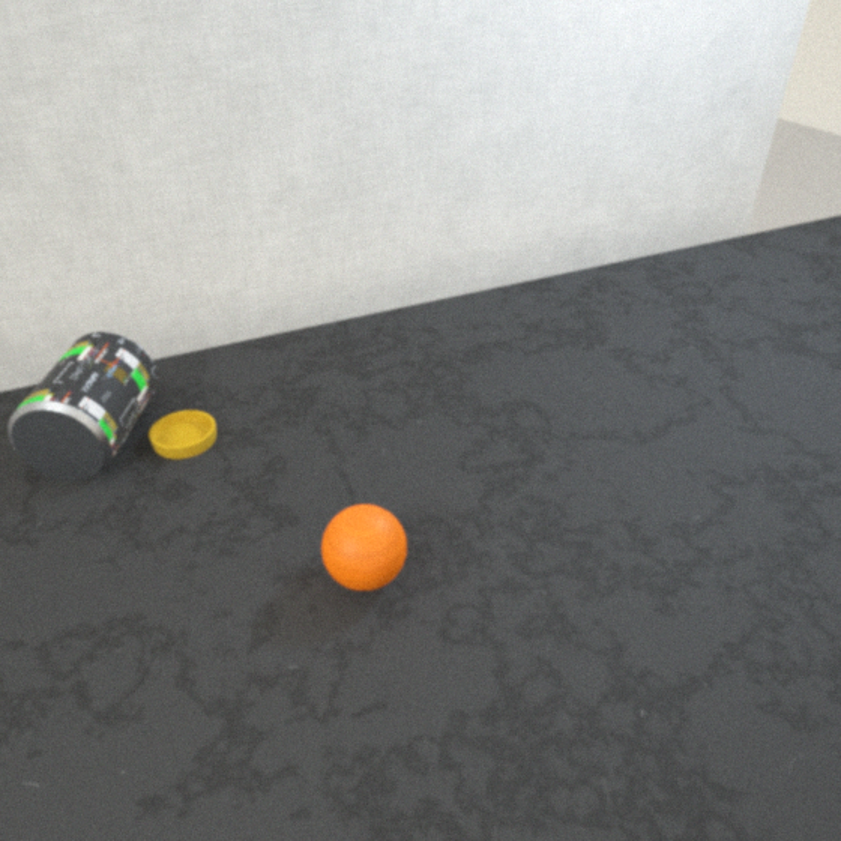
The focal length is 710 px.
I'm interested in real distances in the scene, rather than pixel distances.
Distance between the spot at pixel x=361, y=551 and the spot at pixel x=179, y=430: 25 cm
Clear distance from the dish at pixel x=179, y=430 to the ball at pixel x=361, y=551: 16 cm
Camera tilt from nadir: 54°
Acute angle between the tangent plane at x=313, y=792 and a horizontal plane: 0°
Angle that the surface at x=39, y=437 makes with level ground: 90°
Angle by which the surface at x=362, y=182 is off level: 90°
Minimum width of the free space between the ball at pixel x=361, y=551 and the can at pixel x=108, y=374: 19 cm
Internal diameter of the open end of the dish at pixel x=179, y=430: 5 cm
